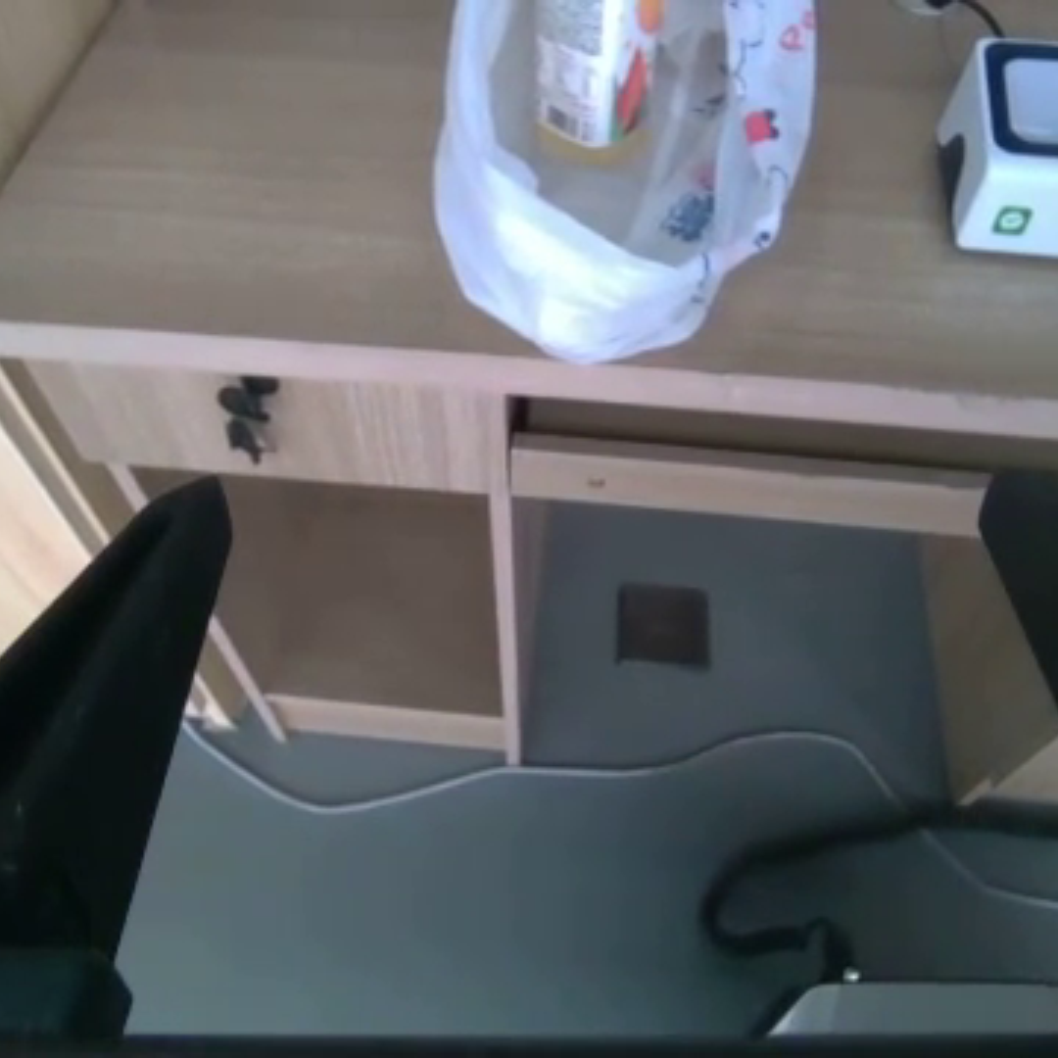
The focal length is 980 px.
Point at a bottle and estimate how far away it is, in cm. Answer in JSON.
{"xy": [592, 60], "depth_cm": 55.5}
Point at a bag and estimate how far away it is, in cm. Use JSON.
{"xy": [592, 248], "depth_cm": 44.4}
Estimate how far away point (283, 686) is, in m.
1.085
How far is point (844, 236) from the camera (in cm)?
57.8
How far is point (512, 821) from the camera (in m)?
1.121
